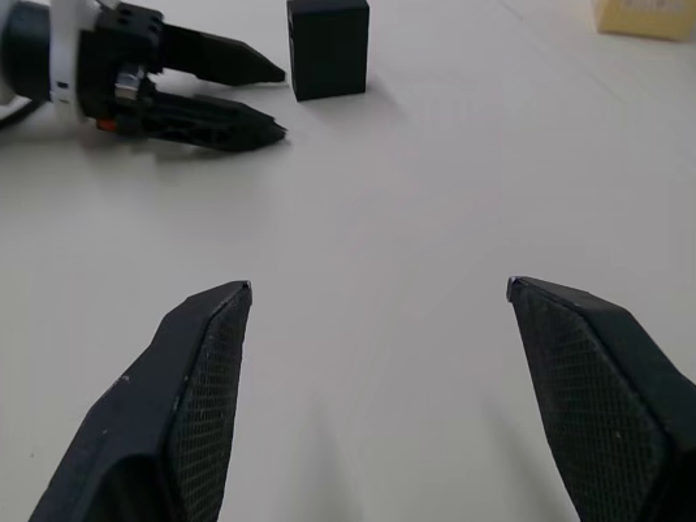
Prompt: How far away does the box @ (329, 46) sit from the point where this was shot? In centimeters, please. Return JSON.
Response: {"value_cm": 30.4}

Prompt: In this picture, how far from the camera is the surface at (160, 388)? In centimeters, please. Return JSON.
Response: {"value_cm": 6.4}

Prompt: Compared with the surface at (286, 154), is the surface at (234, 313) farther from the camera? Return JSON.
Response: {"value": false}

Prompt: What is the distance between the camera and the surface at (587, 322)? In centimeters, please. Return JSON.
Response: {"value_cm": 7.6}

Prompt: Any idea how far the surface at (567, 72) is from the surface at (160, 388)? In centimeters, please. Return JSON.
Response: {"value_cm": 37.2}

